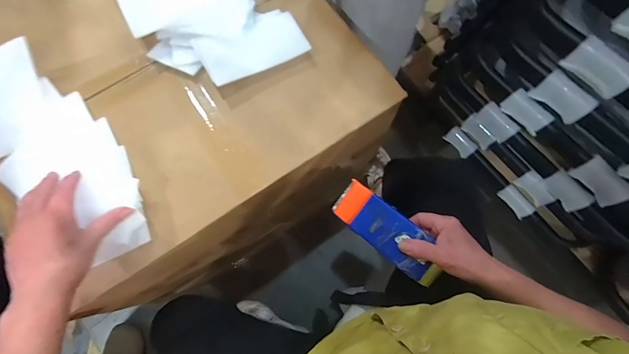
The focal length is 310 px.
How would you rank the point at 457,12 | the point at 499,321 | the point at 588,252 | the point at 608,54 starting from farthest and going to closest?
the point at 457,12 → the point at 588,252 → the point at 608,54 → the point at 499,321

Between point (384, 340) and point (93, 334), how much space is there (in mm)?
943

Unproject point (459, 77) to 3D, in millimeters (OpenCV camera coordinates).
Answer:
(335, -230, 708)

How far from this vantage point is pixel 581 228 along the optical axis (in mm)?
696

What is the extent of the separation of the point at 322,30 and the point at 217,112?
20.2 cm

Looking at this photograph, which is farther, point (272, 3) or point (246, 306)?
point (246, 306)

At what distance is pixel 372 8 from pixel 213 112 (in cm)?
32.9

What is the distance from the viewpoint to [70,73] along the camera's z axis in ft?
1.53

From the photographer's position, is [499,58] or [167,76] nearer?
[167,76]

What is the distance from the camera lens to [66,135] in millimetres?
408

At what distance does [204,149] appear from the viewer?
429 mm

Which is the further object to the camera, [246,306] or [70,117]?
[246,306]

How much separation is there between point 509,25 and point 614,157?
10.99 inches

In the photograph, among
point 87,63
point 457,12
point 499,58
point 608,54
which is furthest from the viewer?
point 457,12

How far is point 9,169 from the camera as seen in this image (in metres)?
0.37

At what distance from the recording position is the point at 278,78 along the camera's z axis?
1.473 ft

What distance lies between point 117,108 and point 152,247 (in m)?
0.21

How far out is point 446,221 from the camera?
39.1 centimetres

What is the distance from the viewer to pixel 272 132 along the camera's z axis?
429mm

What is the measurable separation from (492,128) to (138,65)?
2.353 ft

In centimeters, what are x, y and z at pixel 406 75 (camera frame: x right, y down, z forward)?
(28.3, -31.3, 94.9)

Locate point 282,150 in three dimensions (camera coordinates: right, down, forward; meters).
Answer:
(-0.043, -0.037, 0.422)

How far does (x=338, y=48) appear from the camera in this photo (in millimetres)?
462
